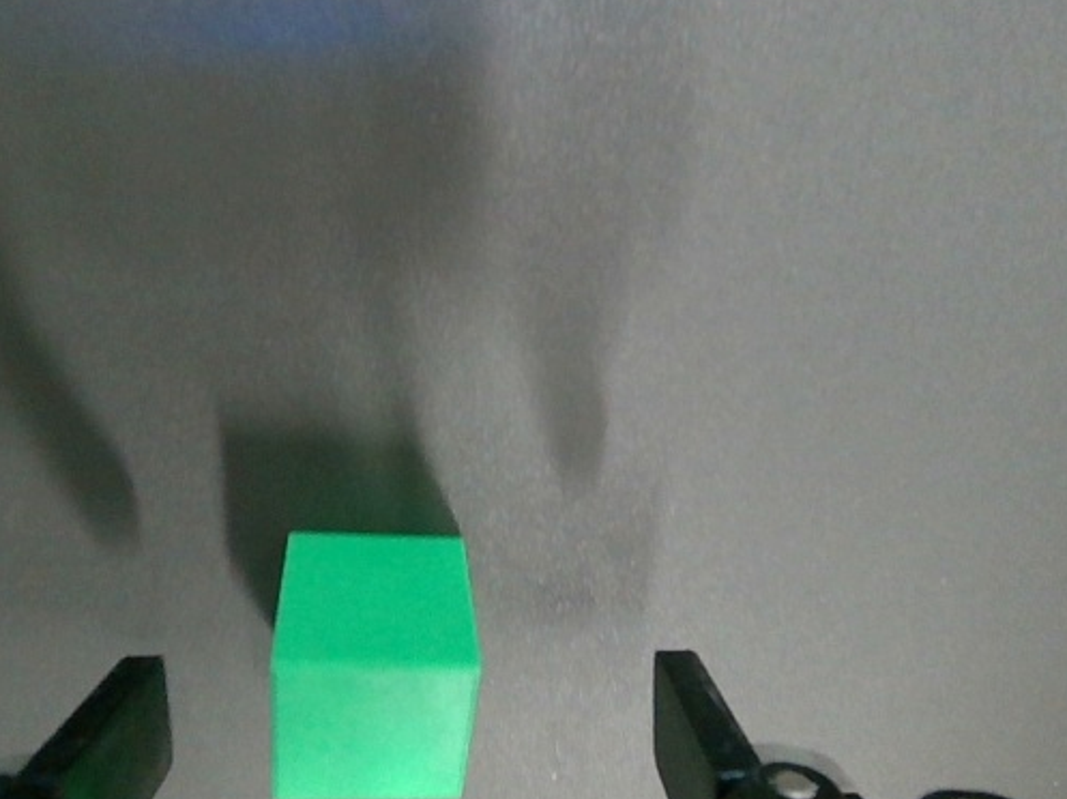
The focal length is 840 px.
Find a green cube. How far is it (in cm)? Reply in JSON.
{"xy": [376, 632], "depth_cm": 14.0}
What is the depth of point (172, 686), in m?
0.17
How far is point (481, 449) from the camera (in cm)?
15.3
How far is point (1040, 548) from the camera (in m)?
0.18
